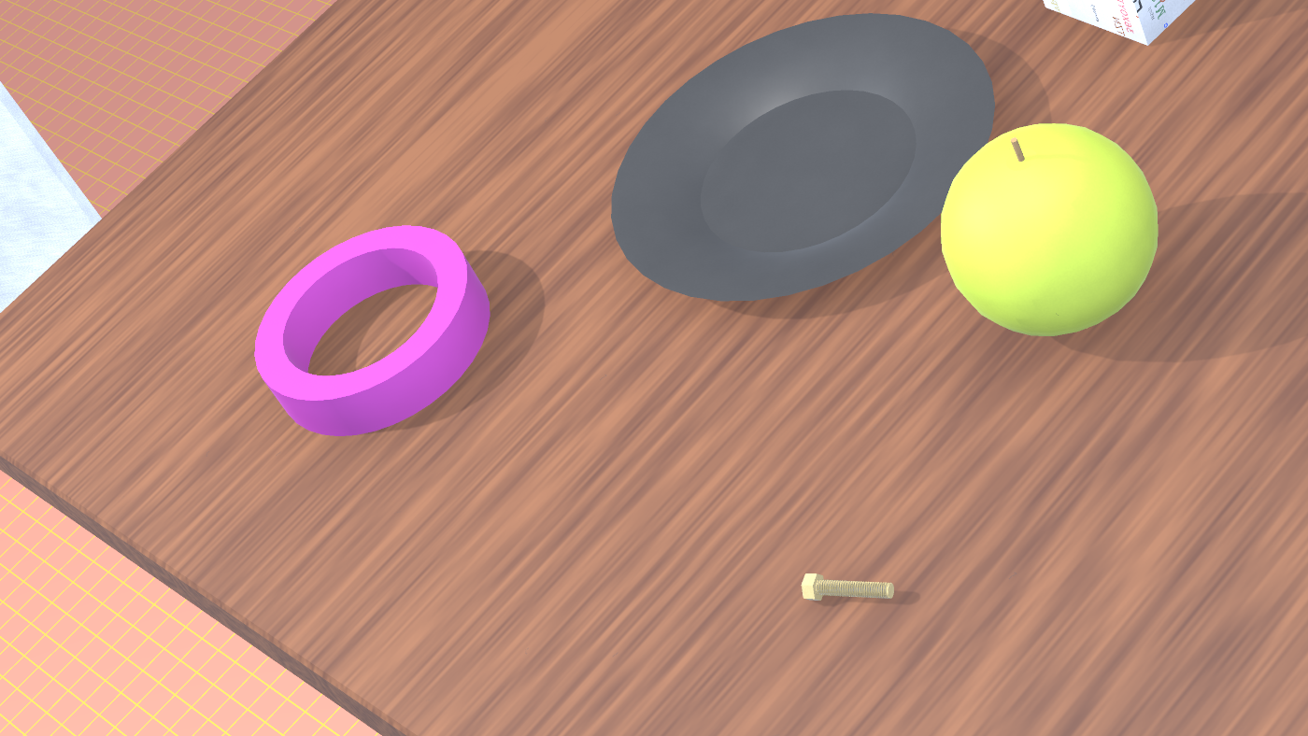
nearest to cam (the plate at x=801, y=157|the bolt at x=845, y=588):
bolt
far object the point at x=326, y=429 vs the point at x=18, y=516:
point at x=18, y=516
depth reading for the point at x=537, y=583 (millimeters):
1003
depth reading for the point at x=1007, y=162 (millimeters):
949
